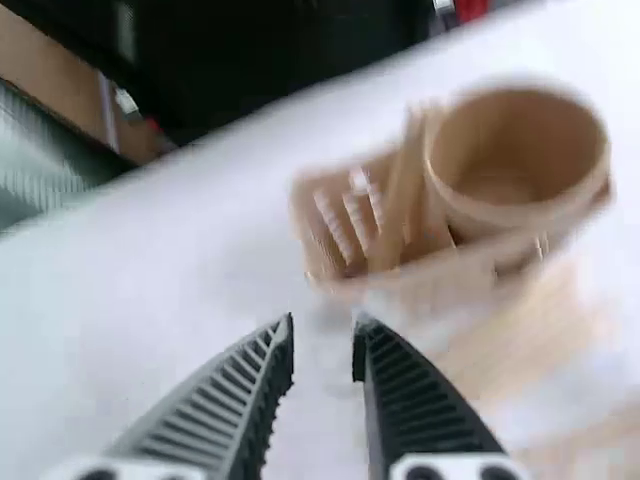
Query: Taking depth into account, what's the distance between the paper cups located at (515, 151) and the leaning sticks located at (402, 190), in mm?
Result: 67 mm
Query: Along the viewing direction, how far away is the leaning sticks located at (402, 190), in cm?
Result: 25 cm
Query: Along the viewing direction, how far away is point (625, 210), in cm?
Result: 34 cm
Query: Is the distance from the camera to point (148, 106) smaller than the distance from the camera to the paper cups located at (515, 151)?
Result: No
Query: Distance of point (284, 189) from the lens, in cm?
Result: 43 cm
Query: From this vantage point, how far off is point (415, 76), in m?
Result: 0.45 m
